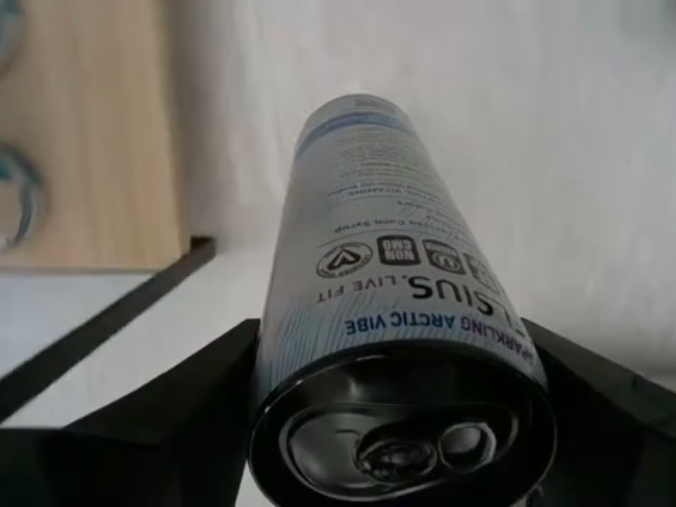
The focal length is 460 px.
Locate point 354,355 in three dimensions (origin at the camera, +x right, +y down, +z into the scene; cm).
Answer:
(0.3, 1.6, 7.1)

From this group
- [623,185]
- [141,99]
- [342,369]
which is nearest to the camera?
[342,369]

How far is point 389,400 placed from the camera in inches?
2.89

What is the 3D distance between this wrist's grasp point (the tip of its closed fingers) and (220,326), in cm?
18.1

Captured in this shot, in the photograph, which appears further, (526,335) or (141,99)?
(141,99)

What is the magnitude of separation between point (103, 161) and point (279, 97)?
0.092 meters

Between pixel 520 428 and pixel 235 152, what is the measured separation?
0.210 meters

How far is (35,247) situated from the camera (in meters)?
0.216

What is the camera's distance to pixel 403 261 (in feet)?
0.286

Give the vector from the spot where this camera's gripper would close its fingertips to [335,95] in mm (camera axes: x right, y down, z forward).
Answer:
(-10, -102, 127)

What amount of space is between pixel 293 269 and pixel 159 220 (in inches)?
5.35

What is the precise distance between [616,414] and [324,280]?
0.051 m

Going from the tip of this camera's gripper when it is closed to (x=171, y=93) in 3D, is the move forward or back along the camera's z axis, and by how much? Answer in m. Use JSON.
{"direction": "forward", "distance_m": 0.092}

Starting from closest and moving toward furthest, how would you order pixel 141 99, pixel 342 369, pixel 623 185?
pixel 342 369 → pixel 141 99 → pixel 623 185

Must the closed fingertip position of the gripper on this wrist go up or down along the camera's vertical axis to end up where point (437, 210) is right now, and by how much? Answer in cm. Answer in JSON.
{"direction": "up", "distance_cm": 3.0}

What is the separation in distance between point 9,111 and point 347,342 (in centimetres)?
21.4

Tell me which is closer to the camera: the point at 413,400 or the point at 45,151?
the point at 413,400

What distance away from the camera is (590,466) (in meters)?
0.071

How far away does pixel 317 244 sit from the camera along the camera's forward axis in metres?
0.099

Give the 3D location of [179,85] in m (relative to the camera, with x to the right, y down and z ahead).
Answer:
(-0.084, -0.089, 0.241)

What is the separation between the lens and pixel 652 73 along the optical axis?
0.730 feet

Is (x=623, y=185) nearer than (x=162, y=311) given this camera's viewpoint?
Yes

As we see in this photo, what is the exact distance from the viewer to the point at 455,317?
0.075 metres

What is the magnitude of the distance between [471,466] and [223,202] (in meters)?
0.206

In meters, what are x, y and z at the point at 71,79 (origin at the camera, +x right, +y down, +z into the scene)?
(-0.118, -0.077, 0.198)

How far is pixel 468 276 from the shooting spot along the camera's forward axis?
87 millimetres

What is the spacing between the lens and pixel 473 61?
0.228 m
